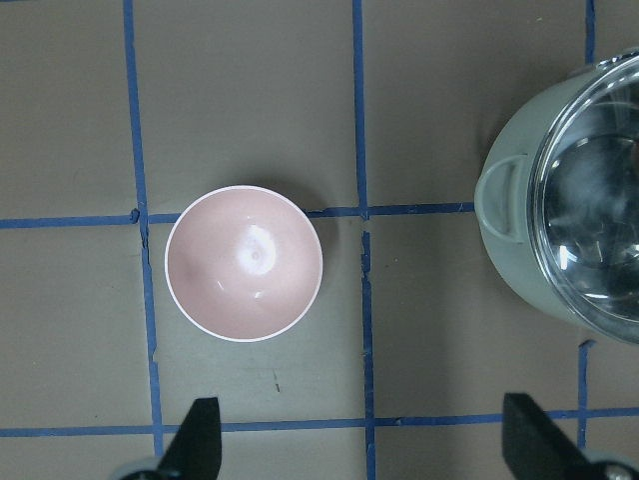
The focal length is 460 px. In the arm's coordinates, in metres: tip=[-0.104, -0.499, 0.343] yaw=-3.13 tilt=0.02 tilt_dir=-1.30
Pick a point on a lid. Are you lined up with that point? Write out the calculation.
Lid: pixel (584, 187)
Spot straight below the gripper: (335, 267)
Error right in the picture ≈ 0.240 m
Error up in the picture ≈ 0.083 m
Picture right, in the arm's axes = (cos(yaw), sin(yaw)) = (cos(-3.13), sin(-3.13)) = (-1.000, -0.012)
Picture up, in the arm's axes = (-sin(yaw), cos(yaw)) = (0.012, -1.000)
Move = error right · picture right + error up · picture up = 0.240 · (-1.000, -0.012) + 0.083 · (0.012, -1.000) = (-0.239, -0.086) m
Target = tip + move = (-0.104, -0.499) + (-0.239, -0.086) = (-0.343, -0.585) m
Distance to move = √((-0.239)² + (-0.086)²) = 0.254 m
Lined up (within 0.02 m)? 0.254 ≥ 0.02, so no
